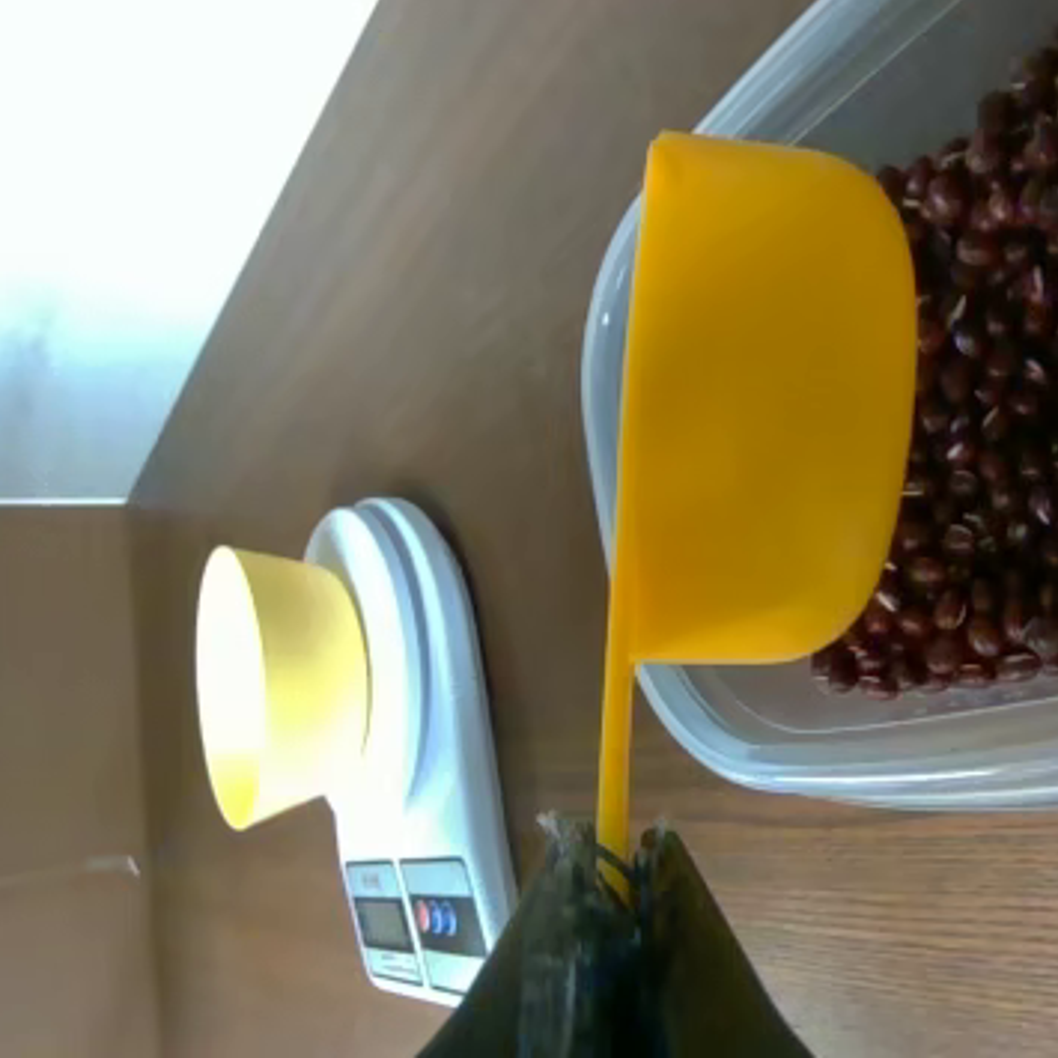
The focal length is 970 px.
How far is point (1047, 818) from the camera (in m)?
0.20
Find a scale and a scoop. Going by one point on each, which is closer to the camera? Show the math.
Scale: at (353, 728), depth ≈ 39.3 cm
Scoop: at (770, 314), depth ≈ 10.3 cm
Depths: 10.3 < 39.3
Closer: scoop
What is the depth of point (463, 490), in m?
0.42
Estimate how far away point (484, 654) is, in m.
0.40
